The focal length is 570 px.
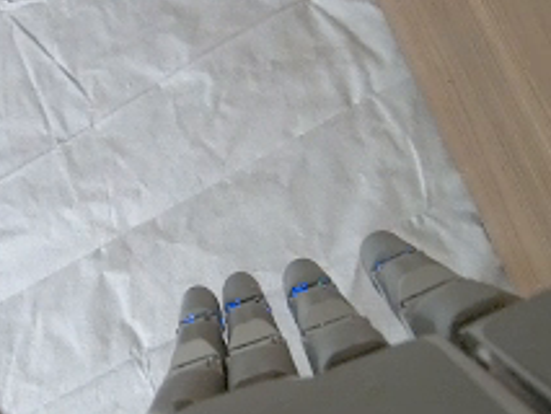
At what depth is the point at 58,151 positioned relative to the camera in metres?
0.599

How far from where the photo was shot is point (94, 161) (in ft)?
1.953

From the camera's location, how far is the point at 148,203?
588 mm

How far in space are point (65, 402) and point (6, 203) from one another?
0.214 metres

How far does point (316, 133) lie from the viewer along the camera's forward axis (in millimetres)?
597

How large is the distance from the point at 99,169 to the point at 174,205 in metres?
0.091

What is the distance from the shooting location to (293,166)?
1.938 ft

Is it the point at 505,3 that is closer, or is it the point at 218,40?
the point at 505,3

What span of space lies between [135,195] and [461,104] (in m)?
0.298

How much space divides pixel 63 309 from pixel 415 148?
1.221ft

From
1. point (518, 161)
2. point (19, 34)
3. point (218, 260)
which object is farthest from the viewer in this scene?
point (19, 34)

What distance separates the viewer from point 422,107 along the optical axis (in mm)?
601

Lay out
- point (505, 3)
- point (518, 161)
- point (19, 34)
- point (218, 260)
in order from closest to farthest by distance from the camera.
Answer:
point (505, 3) < point (518, 161) < point (218, 260) < point (19, 34)

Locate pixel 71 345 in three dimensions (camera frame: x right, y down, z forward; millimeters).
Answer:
(-210, 132, 559)

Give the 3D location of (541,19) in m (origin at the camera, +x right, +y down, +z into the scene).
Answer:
(0.134, -0.092, 0.369)

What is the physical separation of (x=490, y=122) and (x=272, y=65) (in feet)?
0.696

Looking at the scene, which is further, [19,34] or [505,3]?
[19,34]

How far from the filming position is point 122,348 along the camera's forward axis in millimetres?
557

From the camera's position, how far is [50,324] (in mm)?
566

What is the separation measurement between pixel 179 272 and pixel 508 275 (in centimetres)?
28.5

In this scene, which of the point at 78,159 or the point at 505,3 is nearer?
the point at 505,3

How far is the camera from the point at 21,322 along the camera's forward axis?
570mm

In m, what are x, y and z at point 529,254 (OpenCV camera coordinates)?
(0.181, 0.035, 0.510)
